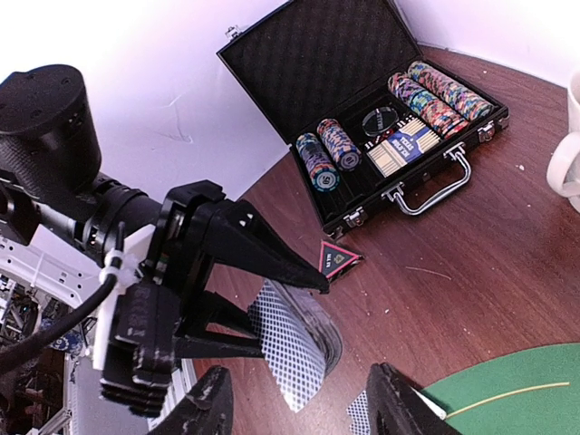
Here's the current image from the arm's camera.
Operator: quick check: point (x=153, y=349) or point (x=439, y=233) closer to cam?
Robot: point (x=153, y=349)
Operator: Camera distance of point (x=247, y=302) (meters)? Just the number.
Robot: 0.436
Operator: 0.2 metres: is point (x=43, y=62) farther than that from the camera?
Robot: Yep.
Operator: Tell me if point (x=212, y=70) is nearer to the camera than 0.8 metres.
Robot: Yep.
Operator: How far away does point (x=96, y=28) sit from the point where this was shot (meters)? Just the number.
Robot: 0.384
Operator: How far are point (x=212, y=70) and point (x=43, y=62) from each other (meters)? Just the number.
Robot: 0.324
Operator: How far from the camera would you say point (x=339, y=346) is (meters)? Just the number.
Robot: 0.148
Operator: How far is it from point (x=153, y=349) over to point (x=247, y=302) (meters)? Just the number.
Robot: 0.359
